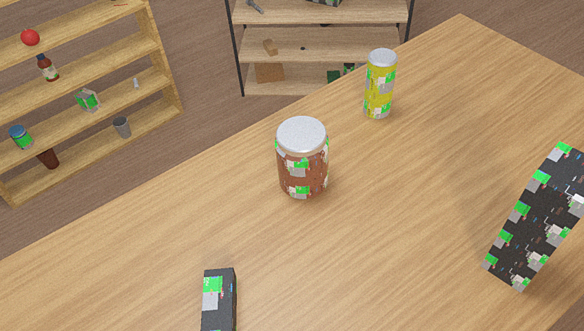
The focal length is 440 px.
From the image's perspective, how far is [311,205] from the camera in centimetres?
75.0

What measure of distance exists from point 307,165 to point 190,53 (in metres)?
2.112

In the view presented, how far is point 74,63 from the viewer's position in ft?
6.210

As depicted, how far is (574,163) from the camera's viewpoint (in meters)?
0.509

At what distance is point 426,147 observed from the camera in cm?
82.0

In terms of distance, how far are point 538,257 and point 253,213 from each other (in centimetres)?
42.0

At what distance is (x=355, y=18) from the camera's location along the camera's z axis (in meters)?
1.968

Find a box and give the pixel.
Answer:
(539, 218)

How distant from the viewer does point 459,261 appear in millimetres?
671

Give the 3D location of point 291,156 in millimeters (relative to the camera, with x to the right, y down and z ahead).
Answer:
(-1, -14, 681)

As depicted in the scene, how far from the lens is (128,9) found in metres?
1.766

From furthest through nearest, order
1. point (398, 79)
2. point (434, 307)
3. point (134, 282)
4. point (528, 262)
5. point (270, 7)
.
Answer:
point (270, 7) → point (398, 79) → point (134, 282) → point (434, 307) → point (528, 262)

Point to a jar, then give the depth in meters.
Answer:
(302, 156), 0.675 meters

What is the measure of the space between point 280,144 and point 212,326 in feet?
0.904

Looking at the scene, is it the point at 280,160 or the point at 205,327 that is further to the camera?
the point at 280,160

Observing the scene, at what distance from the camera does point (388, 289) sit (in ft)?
2.128

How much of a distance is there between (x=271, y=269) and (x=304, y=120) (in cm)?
23.8

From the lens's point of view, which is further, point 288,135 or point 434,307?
point 288,135

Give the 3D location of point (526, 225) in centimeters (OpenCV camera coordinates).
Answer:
(29.0, 7.4, 54.9)

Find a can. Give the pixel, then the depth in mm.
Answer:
[379,83], 802 mm
